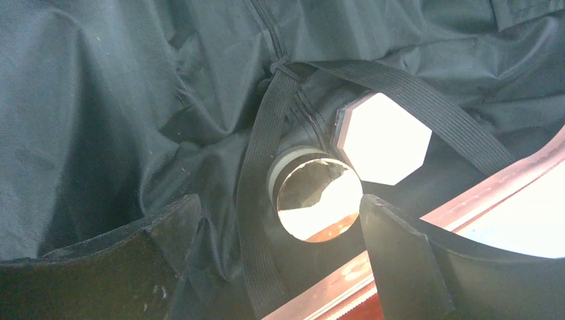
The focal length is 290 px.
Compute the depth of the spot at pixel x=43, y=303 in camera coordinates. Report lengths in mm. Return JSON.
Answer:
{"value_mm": 54}
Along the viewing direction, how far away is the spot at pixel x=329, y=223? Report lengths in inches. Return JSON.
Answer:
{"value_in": 7.2}
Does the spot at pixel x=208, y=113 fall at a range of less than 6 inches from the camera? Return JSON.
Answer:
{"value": false}
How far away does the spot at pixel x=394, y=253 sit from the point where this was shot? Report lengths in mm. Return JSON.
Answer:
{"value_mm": 103}
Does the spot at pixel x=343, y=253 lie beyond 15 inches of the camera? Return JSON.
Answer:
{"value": false}
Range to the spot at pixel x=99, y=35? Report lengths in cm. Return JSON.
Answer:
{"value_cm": 17.2}
